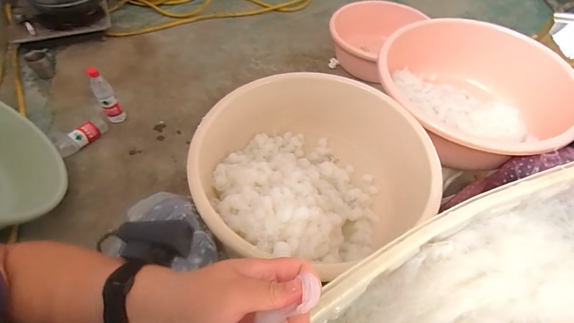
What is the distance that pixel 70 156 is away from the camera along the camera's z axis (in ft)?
3.657

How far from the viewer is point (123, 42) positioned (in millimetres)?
1508

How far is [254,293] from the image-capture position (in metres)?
0.250

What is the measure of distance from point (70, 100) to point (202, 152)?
93.4 centimetres

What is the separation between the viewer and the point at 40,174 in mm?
1008

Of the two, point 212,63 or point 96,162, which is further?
point 212,63

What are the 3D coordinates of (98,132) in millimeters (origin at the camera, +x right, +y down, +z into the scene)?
(-664, -102, 1154)

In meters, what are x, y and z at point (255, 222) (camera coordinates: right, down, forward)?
(-0.052, 0.100, 0.534)

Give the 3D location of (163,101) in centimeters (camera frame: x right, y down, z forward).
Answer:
(-49.3, -24.0, 130.8)

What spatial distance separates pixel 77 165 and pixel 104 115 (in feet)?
0.688

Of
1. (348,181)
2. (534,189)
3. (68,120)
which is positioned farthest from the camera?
(68,120)

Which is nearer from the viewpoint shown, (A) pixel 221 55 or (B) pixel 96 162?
(B) pixel 96 162

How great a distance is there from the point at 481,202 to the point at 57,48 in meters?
1.708

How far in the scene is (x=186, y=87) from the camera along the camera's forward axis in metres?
1.333

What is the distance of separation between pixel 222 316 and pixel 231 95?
0.536 metres

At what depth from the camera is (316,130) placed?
82.9cm

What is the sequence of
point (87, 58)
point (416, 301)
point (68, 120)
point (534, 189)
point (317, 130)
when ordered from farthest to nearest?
1. point (87, 58)
2. point (68, 120)
3. point (317, 130)
4. point (534, 189)
5. point (416, 301)

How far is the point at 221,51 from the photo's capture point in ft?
4.933

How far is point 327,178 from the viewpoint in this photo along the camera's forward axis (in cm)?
72.5

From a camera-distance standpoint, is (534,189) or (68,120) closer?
(534,189)

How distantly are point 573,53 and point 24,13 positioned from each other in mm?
2378

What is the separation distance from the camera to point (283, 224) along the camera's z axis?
529 millimetres

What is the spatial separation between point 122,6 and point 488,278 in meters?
1.945
